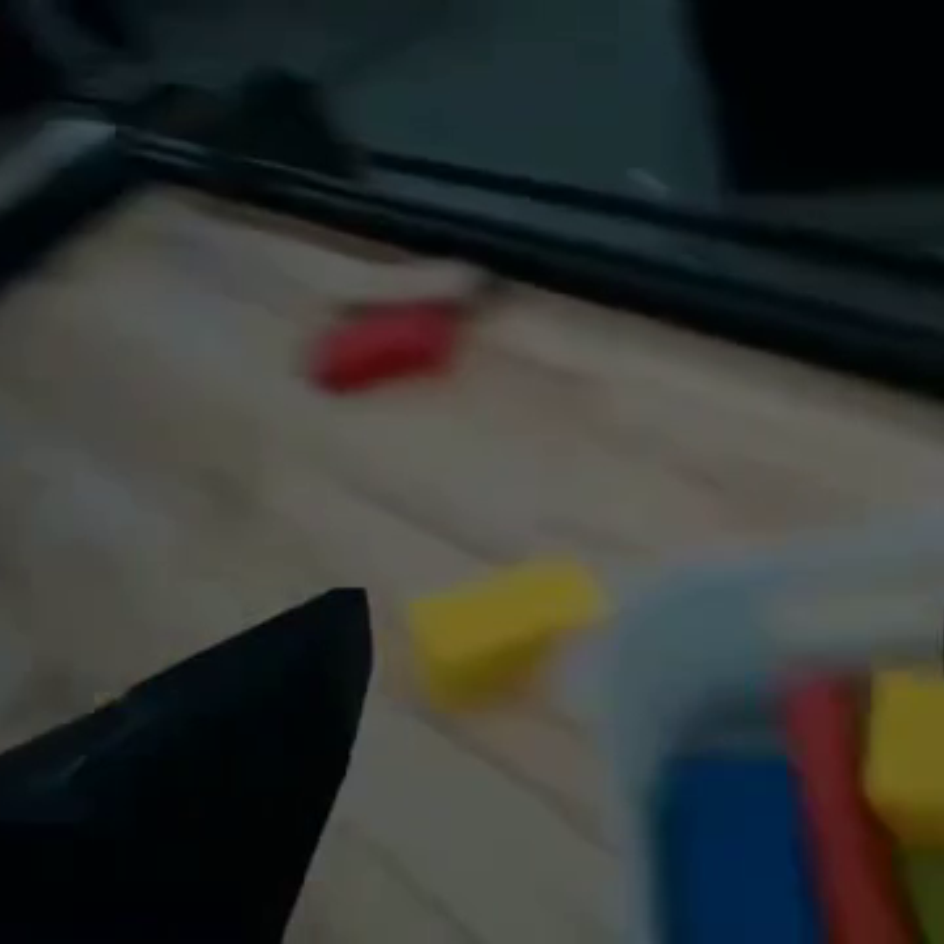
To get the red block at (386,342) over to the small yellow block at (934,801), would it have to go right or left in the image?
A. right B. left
A. right
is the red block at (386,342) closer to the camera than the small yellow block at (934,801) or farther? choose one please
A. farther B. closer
A. farther
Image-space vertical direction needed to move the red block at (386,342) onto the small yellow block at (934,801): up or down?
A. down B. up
A. down
